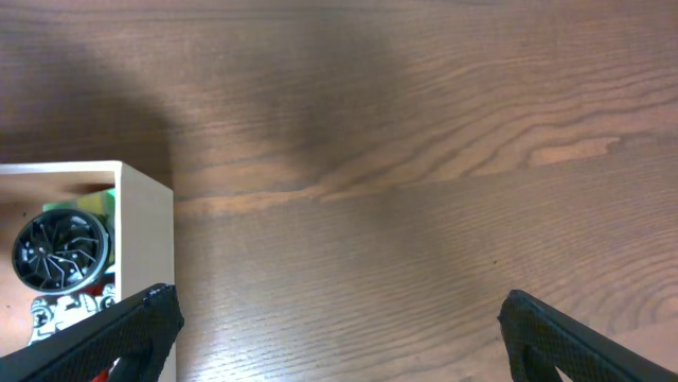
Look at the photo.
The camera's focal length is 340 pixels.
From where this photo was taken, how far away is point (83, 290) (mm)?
Roughly 220 millimetres.
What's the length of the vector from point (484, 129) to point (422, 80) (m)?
The distance is about 0.084 metres.
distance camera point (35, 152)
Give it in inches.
11.3 inches from the camera.
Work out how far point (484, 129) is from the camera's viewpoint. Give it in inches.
It's about 14.1 inches away.
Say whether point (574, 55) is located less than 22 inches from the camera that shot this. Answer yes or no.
yes
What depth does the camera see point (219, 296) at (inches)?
It's about 11.4 inches away.
